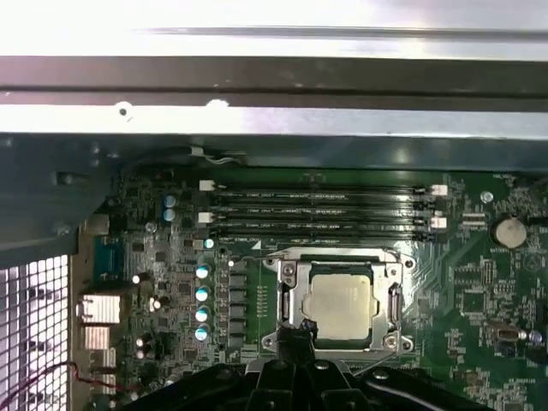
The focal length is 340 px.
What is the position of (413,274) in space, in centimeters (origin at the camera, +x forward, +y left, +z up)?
(23.2, -9.7, -4.4)

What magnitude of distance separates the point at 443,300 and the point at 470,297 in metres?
0.02

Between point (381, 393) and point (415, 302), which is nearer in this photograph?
point (381, 393)

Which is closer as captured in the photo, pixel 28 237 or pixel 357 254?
pixel 28 237

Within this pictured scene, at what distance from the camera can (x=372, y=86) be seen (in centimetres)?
8.0

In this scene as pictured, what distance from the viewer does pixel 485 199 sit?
23.0 cm

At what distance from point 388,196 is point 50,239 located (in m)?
0.20

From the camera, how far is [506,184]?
9.07 inches

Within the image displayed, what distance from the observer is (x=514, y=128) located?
8.0 centimetres

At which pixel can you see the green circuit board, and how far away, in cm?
(479,292), 23.1 cm

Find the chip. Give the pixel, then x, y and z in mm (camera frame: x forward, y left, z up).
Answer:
(342,301), at (224, -46, -61)

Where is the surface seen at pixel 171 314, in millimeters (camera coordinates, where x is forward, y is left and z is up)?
(234, 70, -72)

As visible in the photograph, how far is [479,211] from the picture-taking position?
23.1 cm

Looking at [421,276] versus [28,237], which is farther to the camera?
[421,276]

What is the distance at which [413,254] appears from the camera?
0.23 m

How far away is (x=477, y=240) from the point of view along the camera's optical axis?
0.23m

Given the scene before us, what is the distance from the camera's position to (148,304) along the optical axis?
0.767ft

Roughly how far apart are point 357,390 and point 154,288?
17.3 centimetres

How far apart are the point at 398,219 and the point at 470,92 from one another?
0.16m
